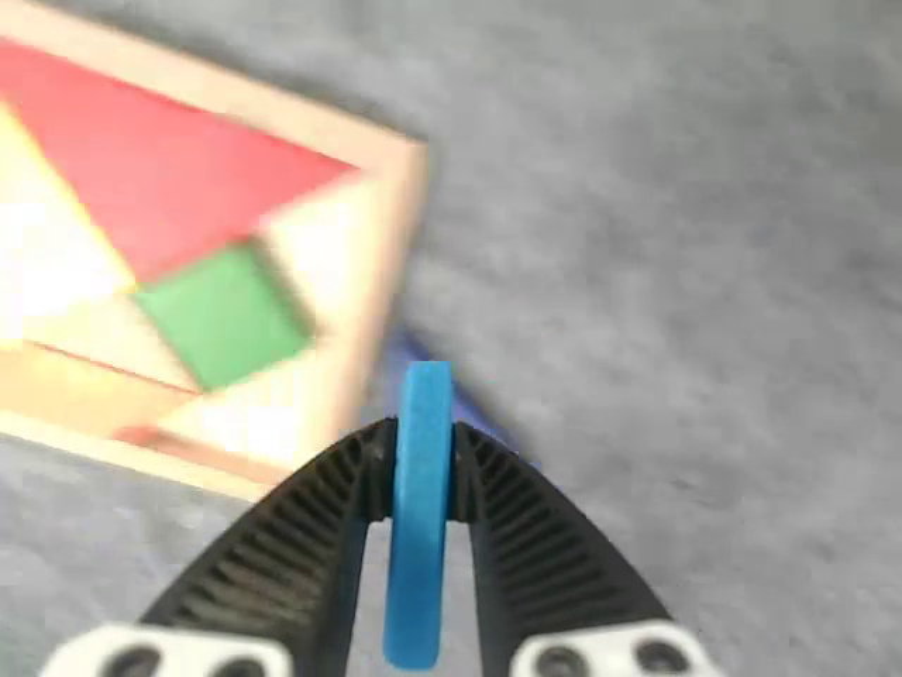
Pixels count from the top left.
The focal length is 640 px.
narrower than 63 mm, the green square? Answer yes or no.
yes
